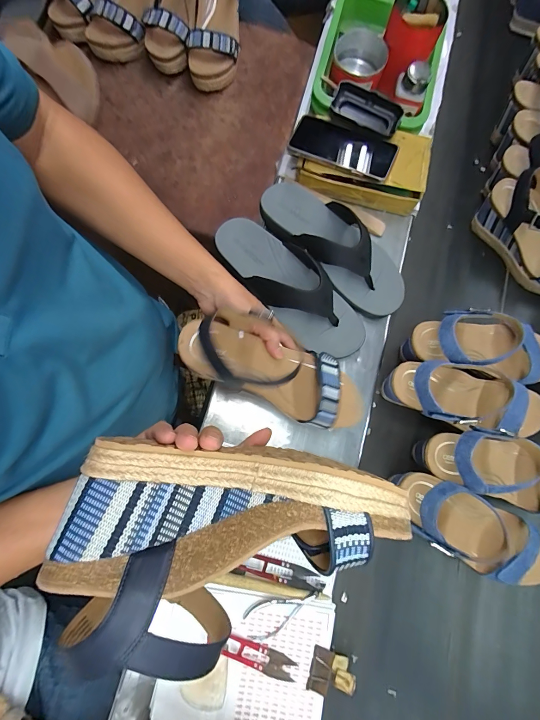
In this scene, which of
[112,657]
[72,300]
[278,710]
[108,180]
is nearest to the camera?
[112,657]

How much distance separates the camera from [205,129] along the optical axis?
2.123 feet

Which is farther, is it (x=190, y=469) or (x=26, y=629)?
(x=26, y=629)

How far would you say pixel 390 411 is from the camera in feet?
1.735

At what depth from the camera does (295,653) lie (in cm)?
43.0

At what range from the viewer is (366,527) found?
214 mm

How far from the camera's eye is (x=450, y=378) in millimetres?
459

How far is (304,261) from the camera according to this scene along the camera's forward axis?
50.5cm

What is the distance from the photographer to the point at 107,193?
12.88 inches

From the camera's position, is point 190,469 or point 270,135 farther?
point 270,135

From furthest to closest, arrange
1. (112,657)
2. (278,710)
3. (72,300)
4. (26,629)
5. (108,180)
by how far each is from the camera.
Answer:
(26,629)
(278,710)
(108,180)
(72,300)
(112,657)

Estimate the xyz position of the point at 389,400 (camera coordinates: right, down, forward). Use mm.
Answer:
(192, 65, 528)

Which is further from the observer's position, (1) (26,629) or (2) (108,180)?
(1) (26,629)

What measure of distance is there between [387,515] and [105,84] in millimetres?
900

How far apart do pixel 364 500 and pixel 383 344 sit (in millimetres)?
349

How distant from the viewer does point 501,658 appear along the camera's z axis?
1.552ft

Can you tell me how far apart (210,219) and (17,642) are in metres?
0.765

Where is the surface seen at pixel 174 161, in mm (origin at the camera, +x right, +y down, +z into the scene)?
(-182, -382, 634)

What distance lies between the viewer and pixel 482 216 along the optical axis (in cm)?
54.8

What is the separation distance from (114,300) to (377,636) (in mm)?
563

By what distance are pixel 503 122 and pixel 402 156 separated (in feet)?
0.806

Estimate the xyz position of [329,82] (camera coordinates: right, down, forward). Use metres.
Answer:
(0.098, -0.456, 0.543)

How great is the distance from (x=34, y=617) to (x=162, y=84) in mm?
1008
